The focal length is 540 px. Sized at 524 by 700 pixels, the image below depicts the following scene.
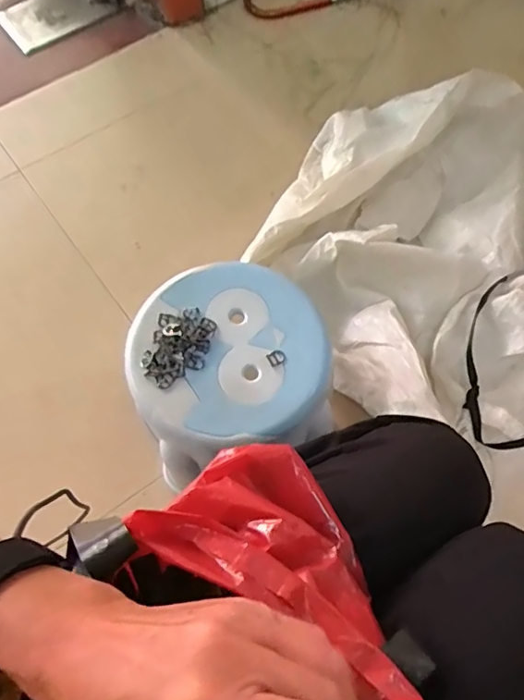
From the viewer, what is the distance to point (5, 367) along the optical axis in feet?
2.932

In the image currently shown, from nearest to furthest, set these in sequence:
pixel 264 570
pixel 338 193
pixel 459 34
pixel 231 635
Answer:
1. pixel 231 635
2. pixel 264 570
3. pixel 338 193
4. pixel 459 34

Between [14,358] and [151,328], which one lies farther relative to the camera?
[14,358]

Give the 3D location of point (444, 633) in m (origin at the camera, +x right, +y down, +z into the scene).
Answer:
(0.111, 0.173, 0.304)

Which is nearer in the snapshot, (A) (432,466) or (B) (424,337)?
(A) (432,466)

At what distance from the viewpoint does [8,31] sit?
1124 mm

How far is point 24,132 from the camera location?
96.1cm

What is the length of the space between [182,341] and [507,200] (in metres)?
0.591

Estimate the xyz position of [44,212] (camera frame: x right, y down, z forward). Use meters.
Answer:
(-0.352, -0.221, 0.937)

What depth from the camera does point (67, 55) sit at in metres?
1.134

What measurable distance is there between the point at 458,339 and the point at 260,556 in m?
0.573

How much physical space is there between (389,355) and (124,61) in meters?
0.754

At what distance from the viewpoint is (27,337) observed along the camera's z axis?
2.984 feet

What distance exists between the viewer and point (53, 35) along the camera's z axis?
1093 mm

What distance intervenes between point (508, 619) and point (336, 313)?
0.567m

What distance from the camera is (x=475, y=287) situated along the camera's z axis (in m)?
0.773

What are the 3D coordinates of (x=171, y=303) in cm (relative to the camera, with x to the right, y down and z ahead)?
(-10.3, -5.1, 64.3)

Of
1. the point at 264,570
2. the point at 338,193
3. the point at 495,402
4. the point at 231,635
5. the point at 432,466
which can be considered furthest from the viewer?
the point at 338,193

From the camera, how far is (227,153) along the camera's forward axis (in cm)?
100.5

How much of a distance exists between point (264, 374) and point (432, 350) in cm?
29.9

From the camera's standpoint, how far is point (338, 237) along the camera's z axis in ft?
2.546

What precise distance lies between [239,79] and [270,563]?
3.137ft

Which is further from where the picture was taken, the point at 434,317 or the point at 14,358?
the point at 14,358
